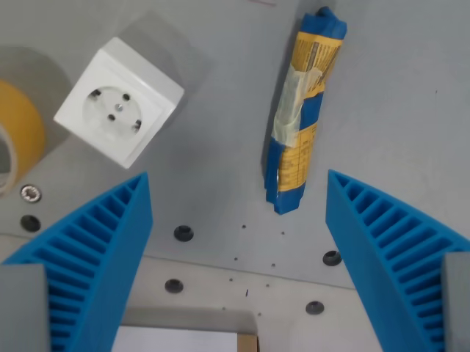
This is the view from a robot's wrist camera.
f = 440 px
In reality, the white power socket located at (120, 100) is 0.060 meters wide.
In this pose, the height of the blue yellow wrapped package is 0.038 meters.
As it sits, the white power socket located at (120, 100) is 0.053 meters tall.
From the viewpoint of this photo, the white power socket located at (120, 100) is 0.317 meters away.
